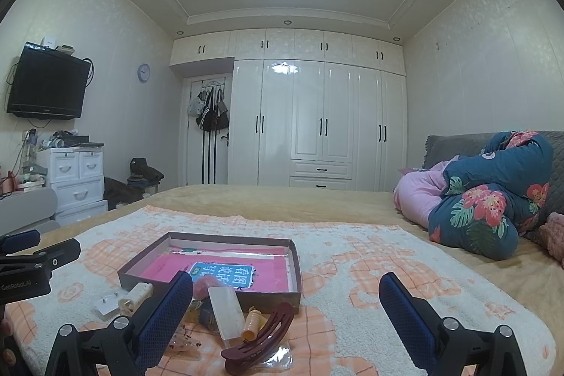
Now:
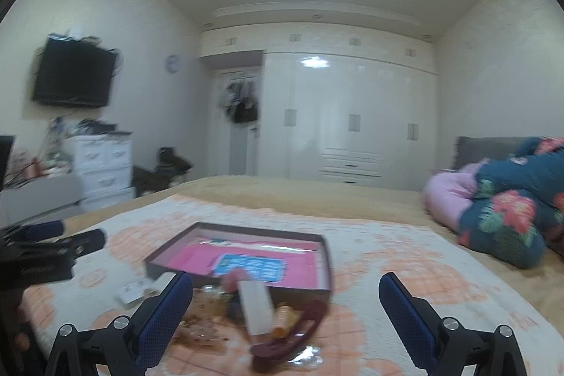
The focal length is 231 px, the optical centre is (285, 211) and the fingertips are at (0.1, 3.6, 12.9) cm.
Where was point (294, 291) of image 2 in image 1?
[264, 295]
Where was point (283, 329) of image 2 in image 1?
[253, 332]
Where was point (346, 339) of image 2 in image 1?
[317, 339]
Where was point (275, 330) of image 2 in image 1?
[245, 333]
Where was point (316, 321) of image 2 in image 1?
[285, 323]
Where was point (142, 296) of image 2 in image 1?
[117, 307]
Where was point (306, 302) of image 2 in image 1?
[275, 305]
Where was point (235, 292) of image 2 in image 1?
[206, 299]
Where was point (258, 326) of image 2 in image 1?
[229, 330]
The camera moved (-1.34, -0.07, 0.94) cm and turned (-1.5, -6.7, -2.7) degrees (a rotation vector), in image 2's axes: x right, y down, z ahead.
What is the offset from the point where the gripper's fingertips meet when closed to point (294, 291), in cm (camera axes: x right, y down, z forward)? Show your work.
Same point in image 1: (264, 295)
Lens distortion: small
Corrected for the turn = (264, 295) rotated by (1.5, 6.7, 2.7) degrees = (287, 287)
Disparity in x = 287 − 294 = -7 px, too small to triangulate
Depth ≈ 30.2 cm
Right of the camera ≈ 1.2 cm
Down from the camera ≈ 11.0 cm
From the fingertips = (right, down, depth) − fingertips = (1.2, 11.0, 30.2) − (0.1, 3.6, 12.9) = (1.1, 7.4, 17.3) cm
Between the fingers? no
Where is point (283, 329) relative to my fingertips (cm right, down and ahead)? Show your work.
Same point in image 1: (253, 332)
Lens distortion: too large to triangulate
Depth ≈ 22.5 cm
Right of the camera ≈ -0.2 cm
Down from the camera ≈ 12.8 cm
From the fingertips = (right, down, depth) − fingertips = (-0.2, 12.8, 22.5) − (0.1, 3.6, 12.9) = (-0.3, 9.2, 9.6) cm
Between the fingers? no
